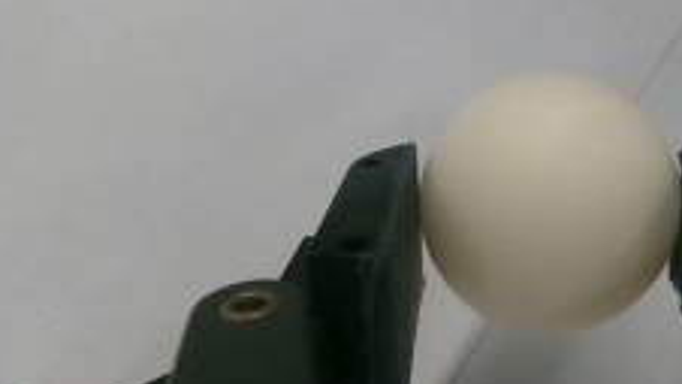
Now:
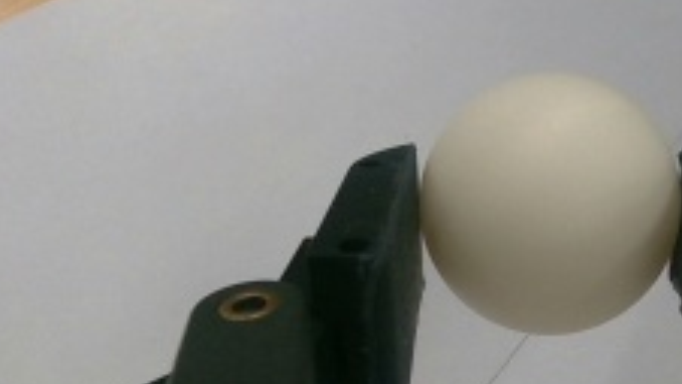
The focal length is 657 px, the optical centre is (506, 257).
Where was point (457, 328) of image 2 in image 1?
out of view
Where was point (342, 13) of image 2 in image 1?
out of view
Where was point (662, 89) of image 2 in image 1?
out of view
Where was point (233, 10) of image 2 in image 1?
out of view
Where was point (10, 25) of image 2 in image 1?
out of view
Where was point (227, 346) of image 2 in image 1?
on the gripper
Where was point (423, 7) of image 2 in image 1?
out of view
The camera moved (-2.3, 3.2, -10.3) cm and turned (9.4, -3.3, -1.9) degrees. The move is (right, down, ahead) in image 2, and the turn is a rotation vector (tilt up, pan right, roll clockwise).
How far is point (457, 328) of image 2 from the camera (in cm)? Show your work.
In image 1: out of view, so can't triangulate
Depth ≈ 23.1 cm
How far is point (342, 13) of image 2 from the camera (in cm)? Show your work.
In image 1: out of view, so can't triangulate
Depth ≈ 34.3 cm
